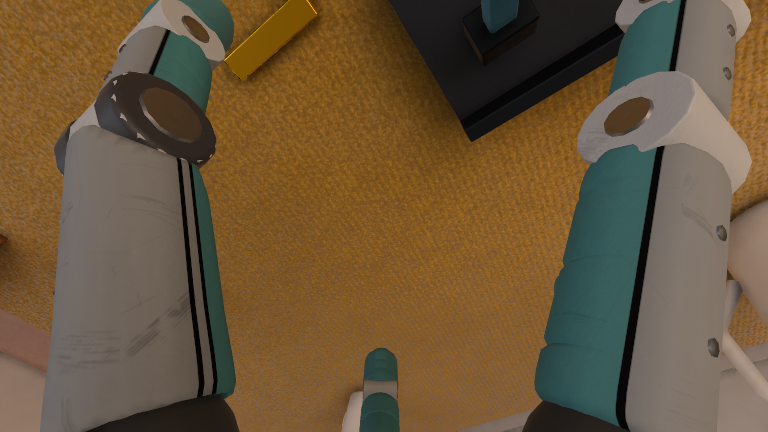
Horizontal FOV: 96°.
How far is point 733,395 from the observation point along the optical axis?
1.707 m

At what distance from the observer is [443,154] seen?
391 millimetres

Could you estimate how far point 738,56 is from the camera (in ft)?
1.080

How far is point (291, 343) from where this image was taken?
59.4cm

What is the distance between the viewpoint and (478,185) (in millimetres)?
413

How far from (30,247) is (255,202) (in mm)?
338

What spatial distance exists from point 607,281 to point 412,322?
53.9 centimetres

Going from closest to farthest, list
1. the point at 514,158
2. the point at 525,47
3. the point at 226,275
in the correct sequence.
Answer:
1. the point at 525,47
2. the point at 514,158
3. the point at 226,275

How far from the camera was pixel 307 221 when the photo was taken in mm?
447

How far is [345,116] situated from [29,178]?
1.290 feet

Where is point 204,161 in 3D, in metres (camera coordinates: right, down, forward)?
(-0.032, -0.010, 0.061)

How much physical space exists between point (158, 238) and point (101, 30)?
405 millimetres

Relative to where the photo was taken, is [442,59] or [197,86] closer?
[197,86]

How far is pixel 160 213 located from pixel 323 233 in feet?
1.356

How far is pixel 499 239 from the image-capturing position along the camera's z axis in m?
0.459

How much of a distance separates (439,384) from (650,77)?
0.696m

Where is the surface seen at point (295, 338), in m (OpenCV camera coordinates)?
(-0.149, 0.207, 0.586)

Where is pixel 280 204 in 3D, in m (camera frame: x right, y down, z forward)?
(-0.129, -0.014, 0.433)

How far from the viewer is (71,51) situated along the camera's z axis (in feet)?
1.103

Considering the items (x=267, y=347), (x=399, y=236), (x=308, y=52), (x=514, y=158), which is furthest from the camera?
(x=267, y=347)

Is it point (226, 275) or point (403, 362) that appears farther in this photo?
point (403, 362)

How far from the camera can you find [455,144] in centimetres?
38.4

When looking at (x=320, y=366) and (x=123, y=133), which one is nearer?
(x=123, y=133)
